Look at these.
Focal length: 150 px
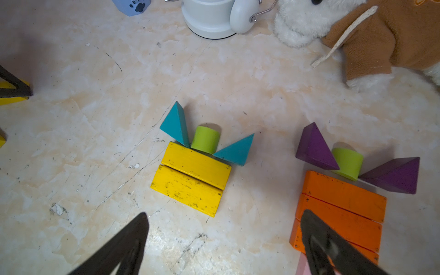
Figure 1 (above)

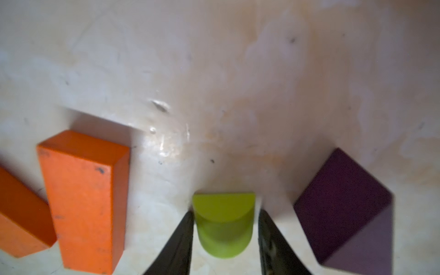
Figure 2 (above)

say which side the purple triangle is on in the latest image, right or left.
right
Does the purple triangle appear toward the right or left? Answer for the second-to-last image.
right
